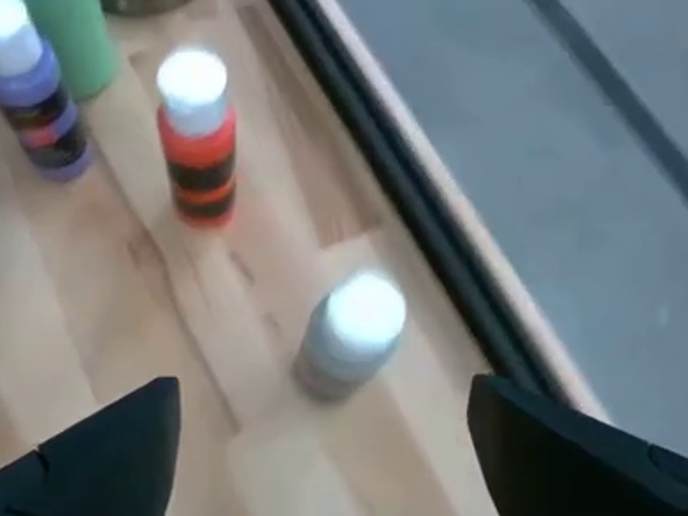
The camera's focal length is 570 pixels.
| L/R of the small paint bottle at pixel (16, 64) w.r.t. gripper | left |
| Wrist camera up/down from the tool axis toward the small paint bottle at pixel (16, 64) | up |
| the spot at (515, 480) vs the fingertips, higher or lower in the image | lower |
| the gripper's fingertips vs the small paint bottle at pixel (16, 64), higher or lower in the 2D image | lower |
